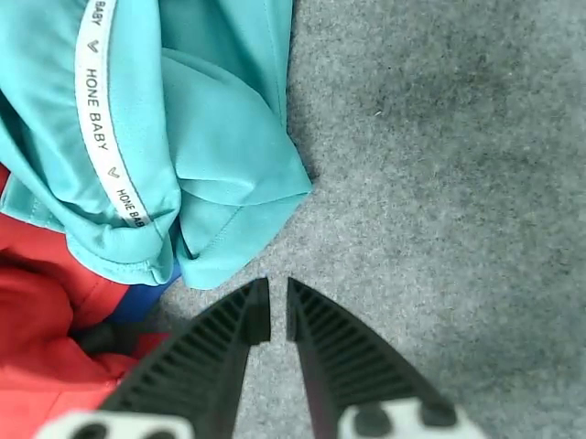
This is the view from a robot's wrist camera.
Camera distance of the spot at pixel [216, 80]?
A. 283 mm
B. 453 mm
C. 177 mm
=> C.
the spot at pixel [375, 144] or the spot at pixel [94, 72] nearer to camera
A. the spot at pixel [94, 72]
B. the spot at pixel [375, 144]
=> A.
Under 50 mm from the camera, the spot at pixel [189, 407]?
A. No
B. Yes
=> A.
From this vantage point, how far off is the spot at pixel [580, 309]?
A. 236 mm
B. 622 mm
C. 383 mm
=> A.
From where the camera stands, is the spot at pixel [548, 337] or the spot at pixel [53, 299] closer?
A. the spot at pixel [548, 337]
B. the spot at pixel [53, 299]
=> B.
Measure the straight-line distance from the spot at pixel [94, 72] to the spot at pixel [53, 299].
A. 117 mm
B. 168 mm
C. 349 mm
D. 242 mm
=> A.
